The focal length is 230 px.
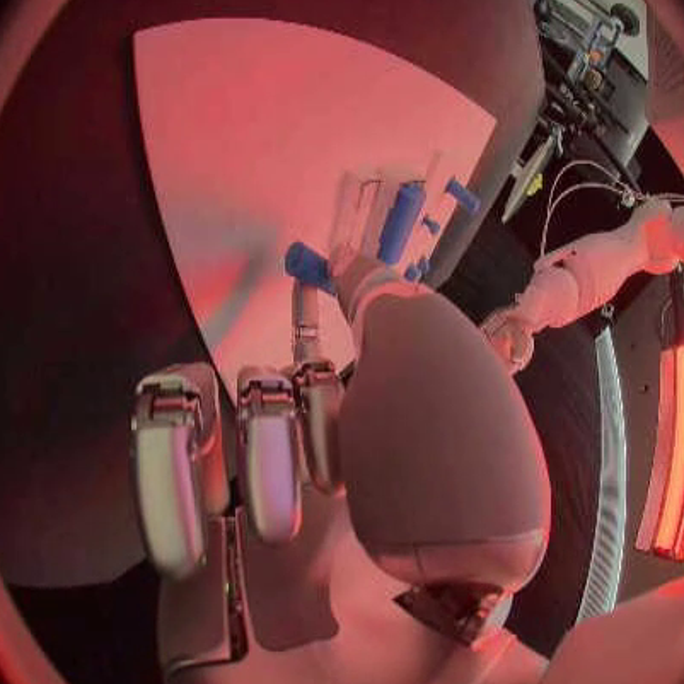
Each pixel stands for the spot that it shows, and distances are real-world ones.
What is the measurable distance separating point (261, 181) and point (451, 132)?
19.8cm

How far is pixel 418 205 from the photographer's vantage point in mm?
164

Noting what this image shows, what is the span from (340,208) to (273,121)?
0.077m

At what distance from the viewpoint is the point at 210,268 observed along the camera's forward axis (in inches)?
4.29

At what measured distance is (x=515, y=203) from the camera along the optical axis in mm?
1241

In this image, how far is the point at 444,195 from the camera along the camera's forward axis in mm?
254

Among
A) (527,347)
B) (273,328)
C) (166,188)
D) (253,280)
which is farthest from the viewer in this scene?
(527,347)

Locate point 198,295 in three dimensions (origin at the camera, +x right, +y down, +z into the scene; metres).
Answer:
(-0.080, -0.020, 0.113)

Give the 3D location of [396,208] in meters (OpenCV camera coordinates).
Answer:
(0.042, -0.083, 0.164)

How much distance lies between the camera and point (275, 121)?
8.4 cm

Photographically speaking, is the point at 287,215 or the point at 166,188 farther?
the point at 287,215

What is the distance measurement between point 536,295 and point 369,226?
0.356m

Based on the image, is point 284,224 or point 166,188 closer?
point 166,188

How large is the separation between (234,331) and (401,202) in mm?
145

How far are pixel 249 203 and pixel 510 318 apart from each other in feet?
1.477

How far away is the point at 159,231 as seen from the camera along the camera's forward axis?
0.077 m

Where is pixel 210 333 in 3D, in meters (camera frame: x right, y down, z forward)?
(-0.086, -0.004, 0.136)

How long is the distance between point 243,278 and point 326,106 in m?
0.092

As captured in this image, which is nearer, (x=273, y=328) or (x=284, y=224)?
(x=284, y=224)

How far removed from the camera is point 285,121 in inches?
3.42

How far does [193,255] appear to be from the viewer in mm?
97

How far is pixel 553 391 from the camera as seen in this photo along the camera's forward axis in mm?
1161

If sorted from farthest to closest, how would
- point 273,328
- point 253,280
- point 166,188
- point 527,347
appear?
point 527,347 → point 273,328 → point 253,280 → point 166,188
